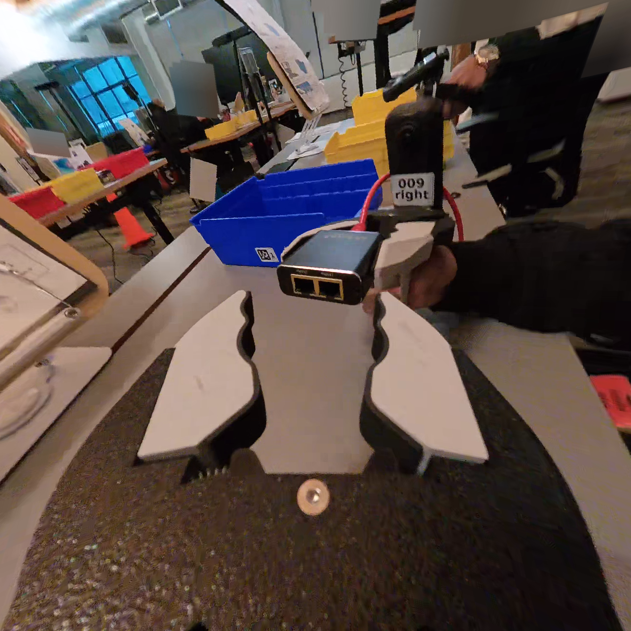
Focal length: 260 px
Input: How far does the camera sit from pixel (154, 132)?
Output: It's 129.4 inches away.
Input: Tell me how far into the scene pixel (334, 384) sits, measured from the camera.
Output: The depth is 10.9 inches.
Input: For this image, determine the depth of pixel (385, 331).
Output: 3.8 inches or so.
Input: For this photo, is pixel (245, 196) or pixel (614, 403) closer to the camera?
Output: Looks like pixel (614, 403).
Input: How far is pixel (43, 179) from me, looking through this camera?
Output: Maybe 151.6 inches.
